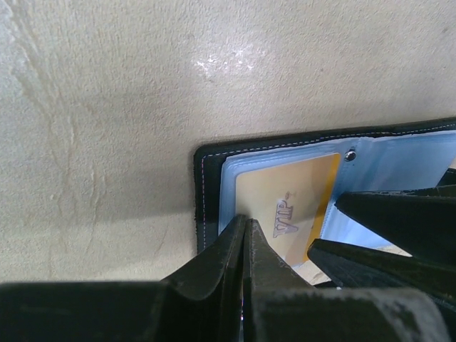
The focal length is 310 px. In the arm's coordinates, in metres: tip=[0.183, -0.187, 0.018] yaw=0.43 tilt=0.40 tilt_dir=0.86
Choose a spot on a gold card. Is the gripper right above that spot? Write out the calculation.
Gold card: pixel (283, 192)
Spot straight below the gripper: (237, 205)
Gap right in the image ≈ 0.022 m
Gap up in the image ≈ 0.010 m
Image right, in the arm's axes = (cos(yaw), sin(yaw)) = (cos(0.43), sin(0.43)) = (0.909, 0.417)
Image up, in the arm's axes = (-sin(yaw), cos(yaw)) = (-0.417, 0.909)
Move = gap right × image right + gap up × image up = 0.022 × (0.909, 0.417) + 0.010 × (-0.417, 0.909) = (0.016, 0.018) m
Goal = tip + move = (0.183, -0.187) + (0.016, 0.018) = (0.199, -0.169) m
Distance to move = √(0.016² + 0.018²) = 0.024 m
Lined up (within 0.02 m)? 0.024 ≥ 0.02, so no
